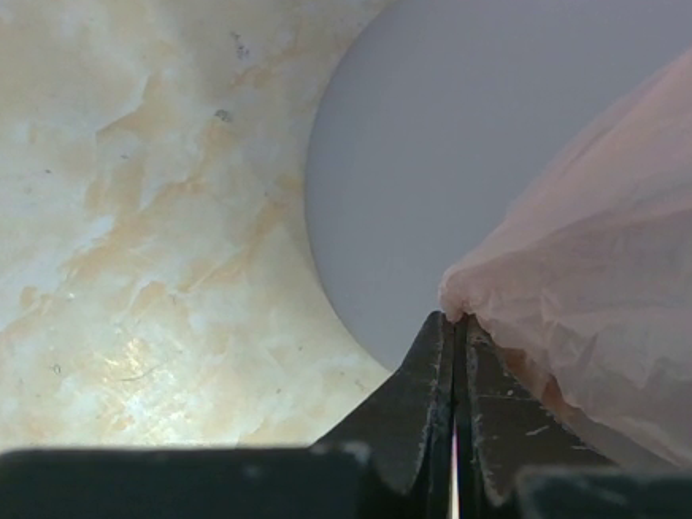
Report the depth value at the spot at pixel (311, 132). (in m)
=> 0.269 m
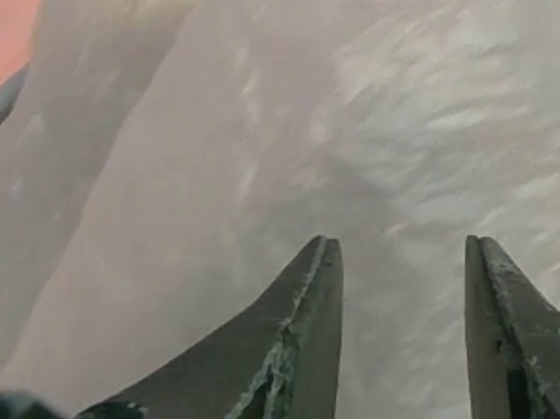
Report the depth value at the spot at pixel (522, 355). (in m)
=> 0.094 m
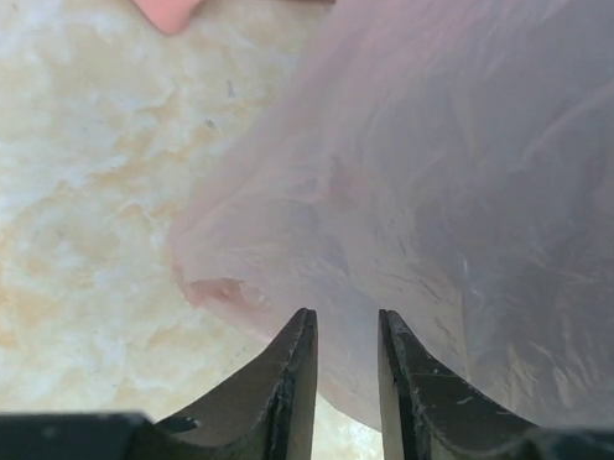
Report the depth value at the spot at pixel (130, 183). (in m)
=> 0.303 m
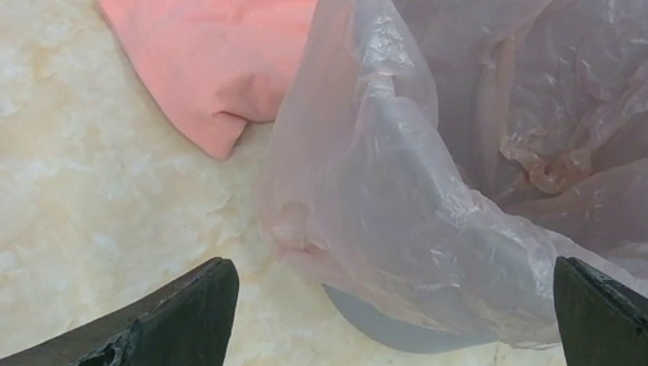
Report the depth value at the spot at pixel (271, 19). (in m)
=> 0.556 m
